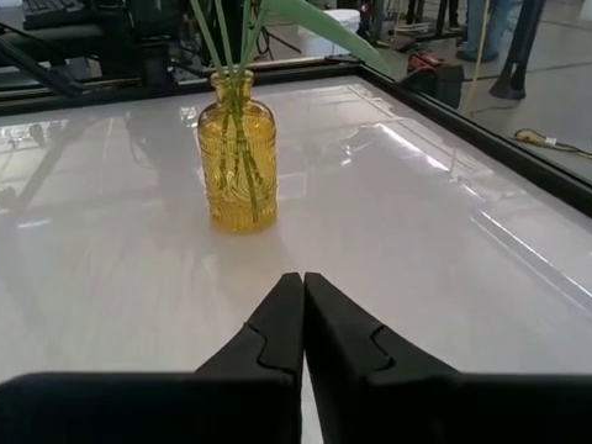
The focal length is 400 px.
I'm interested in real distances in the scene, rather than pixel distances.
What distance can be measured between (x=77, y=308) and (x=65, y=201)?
16.7cm

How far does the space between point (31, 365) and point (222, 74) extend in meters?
0.237

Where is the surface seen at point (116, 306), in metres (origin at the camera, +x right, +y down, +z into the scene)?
(-0.127, 0.060, 0.272)

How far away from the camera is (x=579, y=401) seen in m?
0.036

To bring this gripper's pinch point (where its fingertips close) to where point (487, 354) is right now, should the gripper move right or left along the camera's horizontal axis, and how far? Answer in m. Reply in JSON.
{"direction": "right", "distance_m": 0.112}

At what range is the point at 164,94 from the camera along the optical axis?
0.665 meters

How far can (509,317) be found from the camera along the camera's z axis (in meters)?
0.270

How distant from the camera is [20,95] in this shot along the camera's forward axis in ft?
2.083

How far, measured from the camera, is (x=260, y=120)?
31.5 centimetres

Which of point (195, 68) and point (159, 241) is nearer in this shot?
point (159, 241)

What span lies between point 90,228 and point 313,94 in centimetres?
43.6

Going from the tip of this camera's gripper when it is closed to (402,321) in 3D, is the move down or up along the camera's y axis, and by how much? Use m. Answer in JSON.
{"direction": "down", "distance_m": 0.046}

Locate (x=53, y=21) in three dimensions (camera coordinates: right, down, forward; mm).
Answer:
(-649, -537, 1012)

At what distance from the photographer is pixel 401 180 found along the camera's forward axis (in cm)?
42.5

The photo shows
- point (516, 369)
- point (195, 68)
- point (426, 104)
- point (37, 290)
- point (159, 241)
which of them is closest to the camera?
point (516, 369)

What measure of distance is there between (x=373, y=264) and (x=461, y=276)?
6.4 centimetres

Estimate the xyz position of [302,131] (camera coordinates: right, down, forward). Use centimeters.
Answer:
(0.8, -12.1, 53.6)

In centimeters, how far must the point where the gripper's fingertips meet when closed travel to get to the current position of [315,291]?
1.9

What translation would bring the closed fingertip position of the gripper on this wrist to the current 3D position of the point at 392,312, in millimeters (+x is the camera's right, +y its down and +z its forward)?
(62, 42, 163)

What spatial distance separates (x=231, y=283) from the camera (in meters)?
0.294

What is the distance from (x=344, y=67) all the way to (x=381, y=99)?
0.504 ft

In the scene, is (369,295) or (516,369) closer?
(516,369)

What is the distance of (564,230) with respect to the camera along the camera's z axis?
0.355 meters

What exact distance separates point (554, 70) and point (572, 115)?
3.492 ft

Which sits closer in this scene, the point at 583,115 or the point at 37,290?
the point at 37,290

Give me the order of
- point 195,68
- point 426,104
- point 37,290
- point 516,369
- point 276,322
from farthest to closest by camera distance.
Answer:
point 195,68 > point 426,104 > point 37,290 > point 516,369 > point 276,322

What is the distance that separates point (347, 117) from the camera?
576mm
